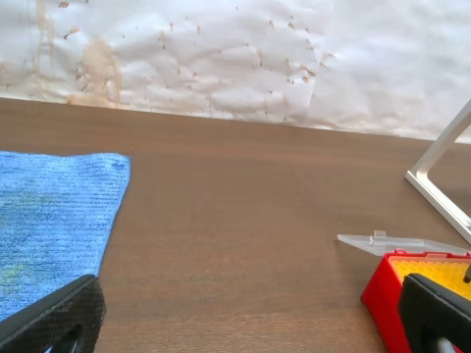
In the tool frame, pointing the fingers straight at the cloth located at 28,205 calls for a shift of 9.5 inches to the left and 4.0 inches down.
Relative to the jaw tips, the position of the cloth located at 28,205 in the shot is higher.
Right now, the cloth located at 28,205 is 12.9 inches from the gripper tips.
